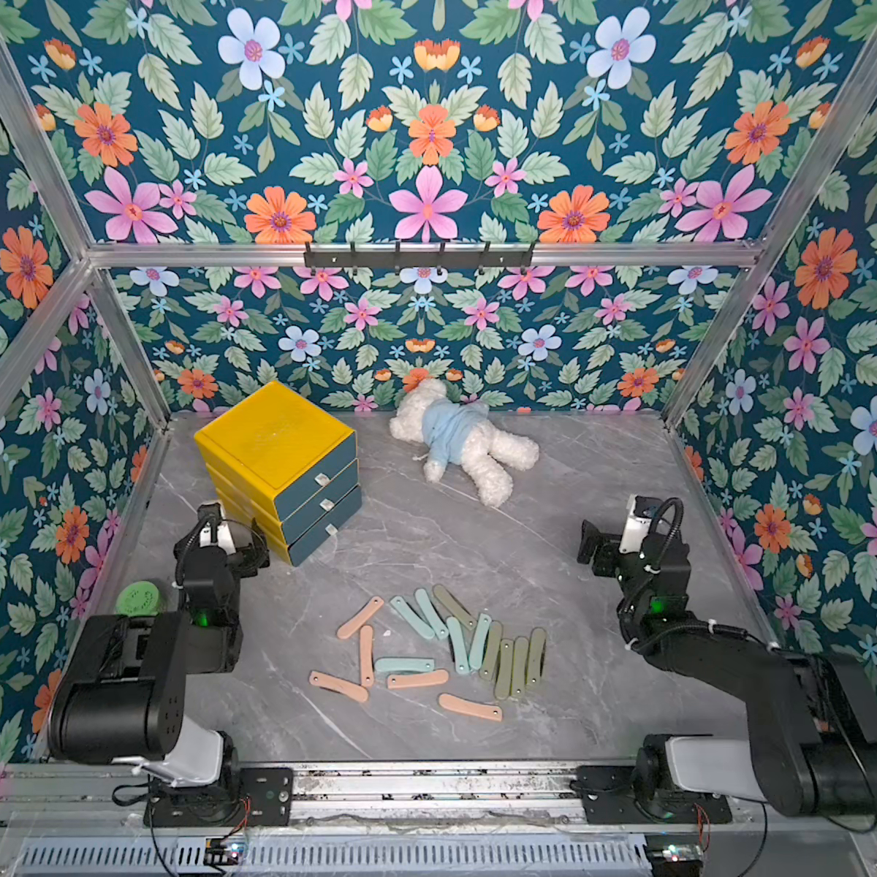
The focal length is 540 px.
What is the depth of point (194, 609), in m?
0.719
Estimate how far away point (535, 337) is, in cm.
111.4
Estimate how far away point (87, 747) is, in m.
0.444
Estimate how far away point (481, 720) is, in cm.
81.8
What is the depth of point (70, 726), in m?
0.443
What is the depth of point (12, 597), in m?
0.812
